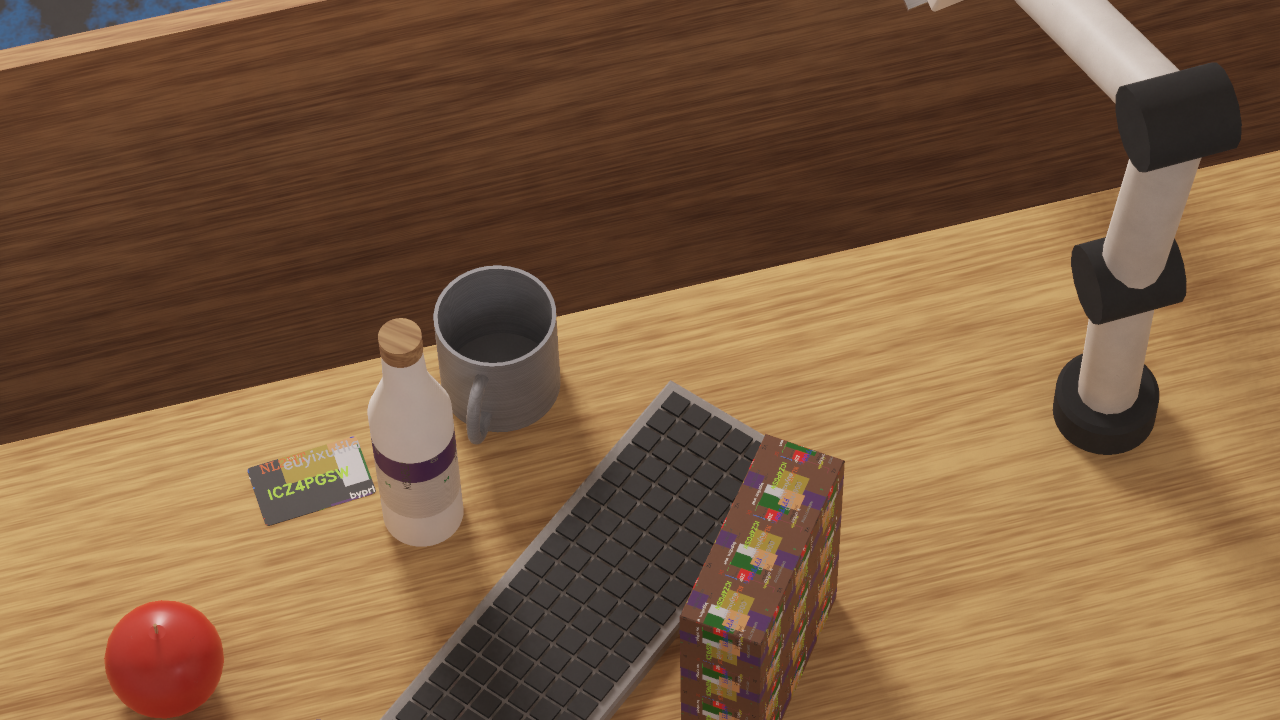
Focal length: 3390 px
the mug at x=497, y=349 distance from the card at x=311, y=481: 0.2m
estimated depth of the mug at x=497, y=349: 2.6m
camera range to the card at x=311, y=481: 2.5m
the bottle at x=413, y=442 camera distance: 2.4m
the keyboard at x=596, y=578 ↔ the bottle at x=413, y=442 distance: 0.2m
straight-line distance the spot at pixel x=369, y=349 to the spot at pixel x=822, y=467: 0.8m
